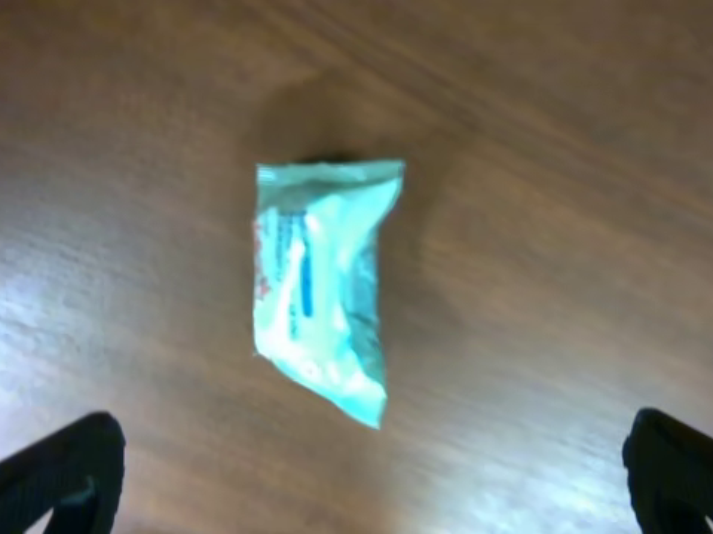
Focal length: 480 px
For this image, determine the depth of the point at 140,378. (Unit: cm) Just the number. 28.4
Can you tell how far the point at 383,132 is from the camera in cm? Just the number. 24.6
Give me the range from the camera to the point at 676,61. (Unit: cm) Just the number. 23.3
Of the point at 107,422 and the point at 278,63, which one is farther from the camera? point at 278,63
how far apart the point at 278,63 and the point at 676,61
(Unit: cm) Just the number. 20.2
Distance of the point at 187,208 from the lens in cm? Just the number. 25.8
Quick check: how far is the point at 187,208 from the point at 36,236 in cm? Just the number. 8.2
Can you tell how far the point at 36,236 is from the camera in cm? Just the number. 26.4
